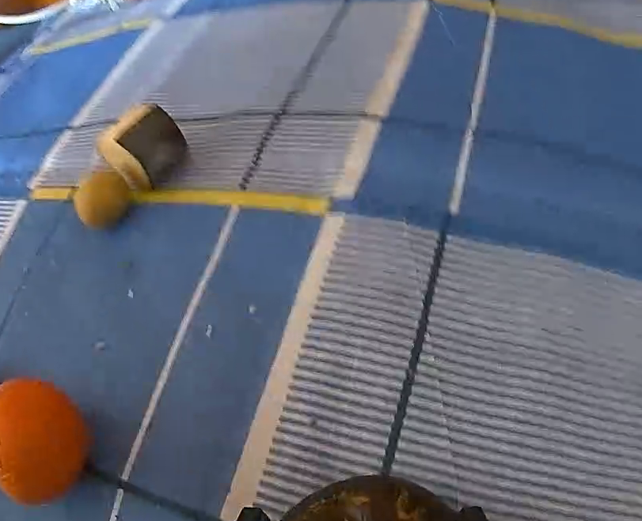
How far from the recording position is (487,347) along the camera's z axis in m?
0.132

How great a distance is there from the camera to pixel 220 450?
0.131 metres

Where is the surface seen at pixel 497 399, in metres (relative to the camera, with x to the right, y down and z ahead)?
(0.048, 0.037, 0.123)

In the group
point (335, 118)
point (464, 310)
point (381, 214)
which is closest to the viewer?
point (464, 310)

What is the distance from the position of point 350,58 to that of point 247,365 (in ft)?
0.508

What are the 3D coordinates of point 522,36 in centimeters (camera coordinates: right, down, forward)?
(9.5, -11.9, 21.3)

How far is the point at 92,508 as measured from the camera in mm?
128

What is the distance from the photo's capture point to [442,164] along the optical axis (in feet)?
0.566

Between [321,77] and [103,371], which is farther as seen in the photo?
[321,77]

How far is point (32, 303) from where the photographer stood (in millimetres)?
183

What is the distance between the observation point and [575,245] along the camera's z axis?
14.4 cm

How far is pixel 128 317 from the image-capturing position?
0.166m

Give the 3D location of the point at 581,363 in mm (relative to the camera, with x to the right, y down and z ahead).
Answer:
(75, 26, 123)

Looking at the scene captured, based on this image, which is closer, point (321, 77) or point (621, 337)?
point (621, 337)

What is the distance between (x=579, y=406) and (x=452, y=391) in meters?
0.037

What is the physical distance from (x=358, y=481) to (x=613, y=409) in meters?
0.076

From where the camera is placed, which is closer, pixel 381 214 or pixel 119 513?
pixel 119 513

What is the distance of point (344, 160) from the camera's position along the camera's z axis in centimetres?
18.3

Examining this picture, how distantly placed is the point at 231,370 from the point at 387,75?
145mm

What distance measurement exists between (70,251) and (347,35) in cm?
16.6

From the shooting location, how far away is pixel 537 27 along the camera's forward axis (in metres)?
0.217

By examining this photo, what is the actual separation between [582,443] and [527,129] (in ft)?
0.399

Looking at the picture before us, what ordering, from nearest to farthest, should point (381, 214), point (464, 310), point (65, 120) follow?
point (464, 310)
point (381, 214)
point (65, 120)
